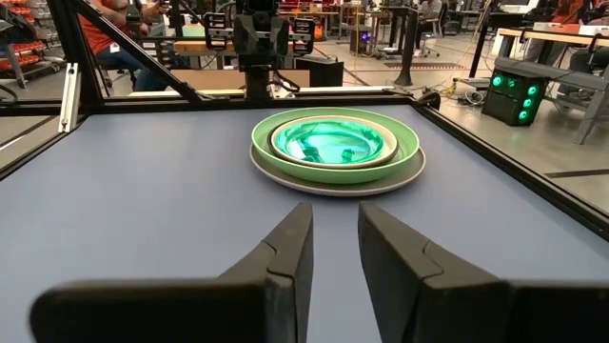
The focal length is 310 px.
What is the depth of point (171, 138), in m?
0.543
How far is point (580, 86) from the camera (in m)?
2.592
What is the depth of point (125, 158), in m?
0.475
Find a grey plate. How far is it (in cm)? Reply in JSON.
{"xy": [375, 187], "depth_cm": 38.2}
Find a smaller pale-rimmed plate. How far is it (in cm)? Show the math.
Position in the image: (390, 141)
Edge pixels: (269, 142), (397, 142)
Span in the image = 397 - 269 = 128 px
Actual span: about 17.9 cm
Distance = focal length * actual span / span in the image = 310 * 17.9 / 128 = 43.4 cm
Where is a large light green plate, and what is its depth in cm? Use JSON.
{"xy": [341, 176], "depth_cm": 37.3}
